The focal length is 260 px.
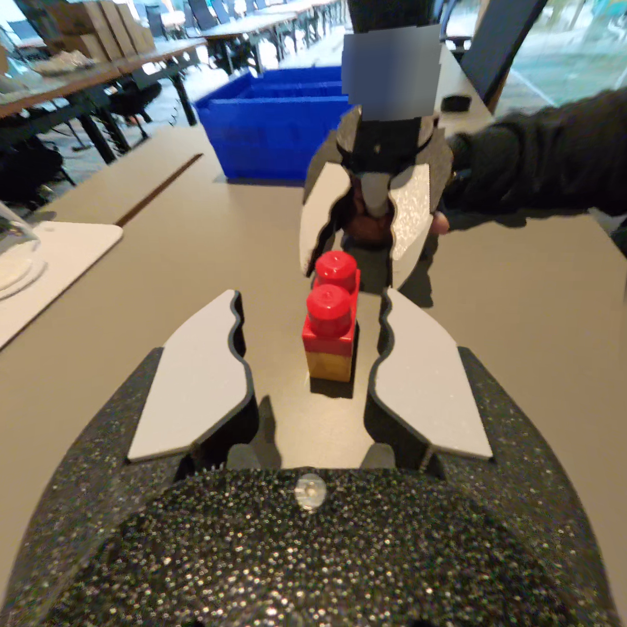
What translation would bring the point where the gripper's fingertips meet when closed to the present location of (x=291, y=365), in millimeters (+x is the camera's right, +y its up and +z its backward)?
(-18, -51, -67)

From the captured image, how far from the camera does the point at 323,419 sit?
0.600 ft

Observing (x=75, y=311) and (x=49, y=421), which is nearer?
(x=49, y=421)

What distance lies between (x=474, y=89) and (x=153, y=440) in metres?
1.129

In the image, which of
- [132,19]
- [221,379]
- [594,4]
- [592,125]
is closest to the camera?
[221,379]

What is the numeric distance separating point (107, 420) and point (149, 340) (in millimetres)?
196

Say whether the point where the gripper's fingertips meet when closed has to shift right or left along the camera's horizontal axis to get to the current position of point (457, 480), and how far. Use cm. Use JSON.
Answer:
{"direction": "right", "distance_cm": 3.1}

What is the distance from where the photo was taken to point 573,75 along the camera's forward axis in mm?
3230

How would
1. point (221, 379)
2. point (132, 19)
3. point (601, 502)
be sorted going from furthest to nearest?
1. point (132, 19)
2. point (601, 502)
3. point (221, 379)

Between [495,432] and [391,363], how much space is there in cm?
3.1

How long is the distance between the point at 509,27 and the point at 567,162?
0.787 meters

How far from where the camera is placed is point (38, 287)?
28.6 centimetres

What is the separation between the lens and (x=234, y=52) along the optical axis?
3458 mm

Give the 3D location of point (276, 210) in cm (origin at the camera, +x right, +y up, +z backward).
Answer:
(-5.1, 14.2, -36.3)

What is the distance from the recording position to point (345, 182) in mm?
200

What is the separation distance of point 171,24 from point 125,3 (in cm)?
402.9

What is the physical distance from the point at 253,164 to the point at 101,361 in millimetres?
338

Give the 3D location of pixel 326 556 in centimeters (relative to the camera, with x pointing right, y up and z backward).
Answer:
(0.2, -3.9, -4.2)

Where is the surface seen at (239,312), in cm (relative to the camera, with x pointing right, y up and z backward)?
(-3.5, 0.1, -12.3)

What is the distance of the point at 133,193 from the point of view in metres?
0.426

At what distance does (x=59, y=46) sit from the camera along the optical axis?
1712 mm

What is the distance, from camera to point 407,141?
7.56 inches

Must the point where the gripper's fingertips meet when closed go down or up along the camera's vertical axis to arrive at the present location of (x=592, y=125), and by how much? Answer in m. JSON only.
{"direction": "up", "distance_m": 0.171}

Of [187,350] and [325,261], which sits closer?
[187,350]

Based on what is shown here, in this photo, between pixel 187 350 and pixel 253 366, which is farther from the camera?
pixel 253 366

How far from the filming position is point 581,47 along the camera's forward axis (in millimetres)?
3414

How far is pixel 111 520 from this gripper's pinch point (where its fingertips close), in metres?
0.113
